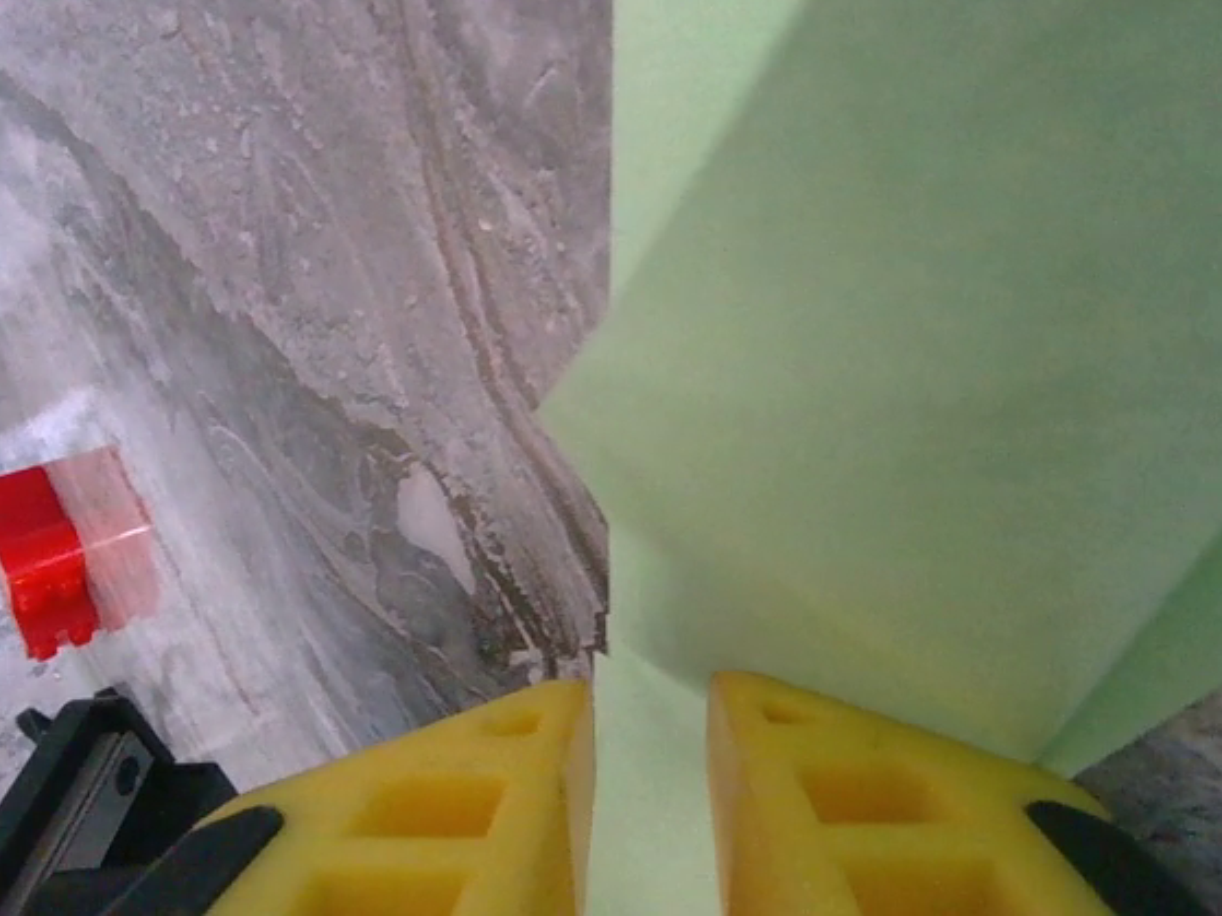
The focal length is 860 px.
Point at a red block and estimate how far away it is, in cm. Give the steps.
Position in the image: (49, 567)
Endpoints: (42, 465), (102, 625)
Span in pixels = √((102 − 42)² + (625 − 465)²) = 171 px
Real span ≈ 8.7 cm
Depth = focal length × real span / span in pixels = 860 × 8.7 / 171 = 43.8 cm
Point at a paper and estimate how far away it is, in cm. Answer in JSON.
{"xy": [943, 390], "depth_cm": 6.5}
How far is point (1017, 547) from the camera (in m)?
0.064
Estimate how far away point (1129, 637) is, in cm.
6.0
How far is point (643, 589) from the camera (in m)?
0.098
